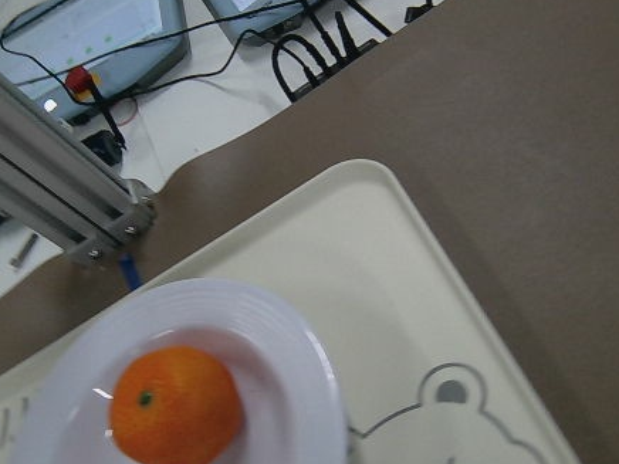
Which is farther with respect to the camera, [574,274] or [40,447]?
[40,447]

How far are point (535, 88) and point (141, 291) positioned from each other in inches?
11.56

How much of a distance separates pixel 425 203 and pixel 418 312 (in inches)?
2.90

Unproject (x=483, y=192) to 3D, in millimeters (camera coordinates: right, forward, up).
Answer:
(105, 396, 24)

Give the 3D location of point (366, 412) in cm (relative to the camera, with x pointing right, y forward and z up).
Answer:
(3.2, 35.6, -10.0)

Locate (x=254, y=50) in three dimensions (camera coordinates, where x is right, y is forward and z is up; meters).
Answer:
(-0.057, 0.704, 0.190)

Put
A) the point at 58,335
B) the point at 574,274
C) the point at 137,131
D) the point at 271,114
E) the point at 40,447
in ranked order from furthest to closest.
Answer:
the point at 137,131 > the point at 271,114 > the point at 58,335 > the point at 40,447 > the point at 574,274

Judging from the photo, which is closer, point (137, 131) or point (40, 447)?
point (40, 447)

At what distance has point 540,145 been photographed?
1.299ft

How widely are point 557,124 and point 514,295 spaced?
11.4cm

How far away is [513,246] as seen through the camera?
0.371m

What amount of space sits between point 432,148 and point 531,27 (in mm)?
106

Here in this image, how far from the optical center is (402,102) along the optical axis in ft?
1.493

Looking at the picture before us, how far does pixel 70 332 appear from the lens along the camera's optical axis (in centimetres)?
46.0

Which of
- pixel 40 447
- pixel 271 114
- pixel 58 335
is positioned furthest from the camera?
pixel 271 114

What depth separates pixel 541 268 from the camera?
35.8 cm

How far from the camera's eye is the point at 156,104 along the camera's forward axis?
0.732m

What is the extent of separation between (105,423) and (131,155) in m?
0.360

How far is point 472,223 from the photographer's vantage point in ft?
1.275

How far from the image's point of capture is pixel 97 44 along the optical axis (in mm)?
785

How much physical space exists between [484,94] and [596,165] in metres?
0.090

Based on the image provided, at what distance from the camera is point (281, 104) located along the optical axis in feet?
2.143

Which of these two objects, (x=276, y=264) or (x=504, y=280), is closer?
(x=504, y=280)
